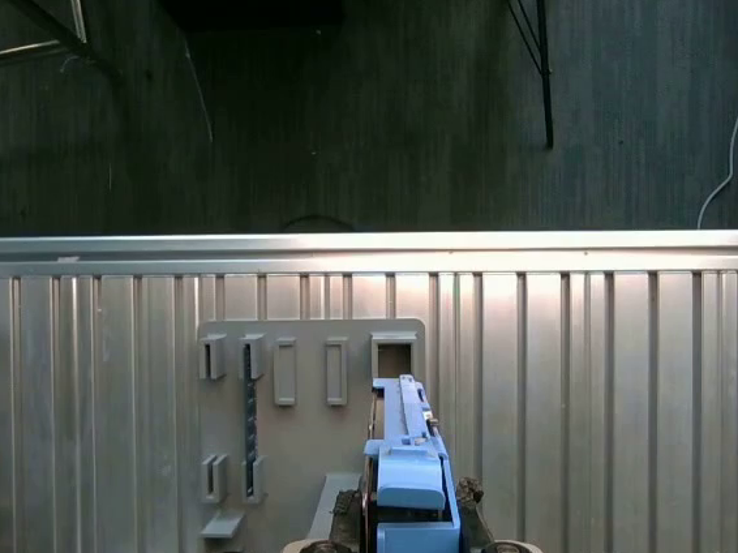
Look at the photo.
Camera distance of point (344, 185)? Around 125.9 centimetres.
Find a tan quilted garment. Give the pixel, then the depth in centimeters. Not visible.
